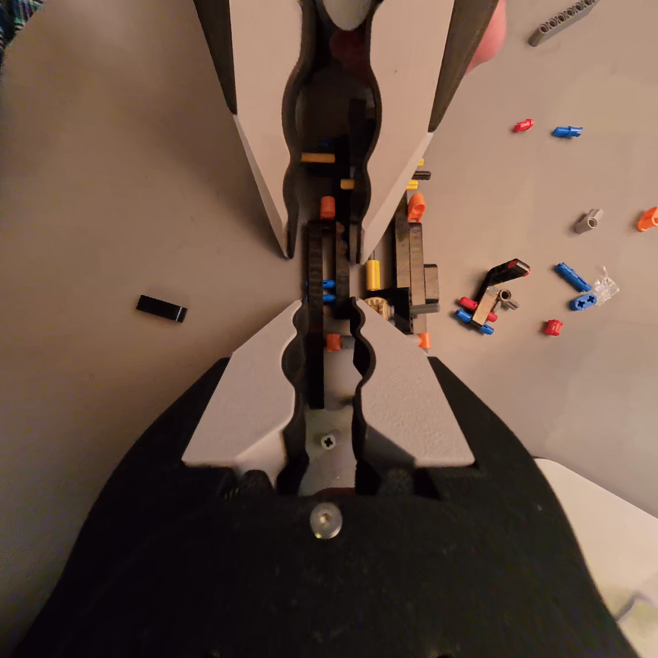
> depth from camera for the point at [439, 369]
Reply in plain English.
Around 3.5 inches.
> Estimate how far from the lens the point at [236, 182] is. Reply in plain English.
About 6.2 inches from the camera.
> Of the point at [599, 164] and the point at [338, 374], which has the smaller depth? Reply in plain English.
The point at [338, 374], by the look of it.
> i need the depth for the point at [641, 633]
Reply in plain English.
It's roughly 6.1 inches from the lens.
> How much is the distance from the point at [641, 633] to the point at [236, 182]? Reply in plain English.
13.4 inches
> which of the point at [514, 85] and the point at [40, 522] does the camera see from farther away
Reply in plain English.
The point at [514, 85] is the farther one.
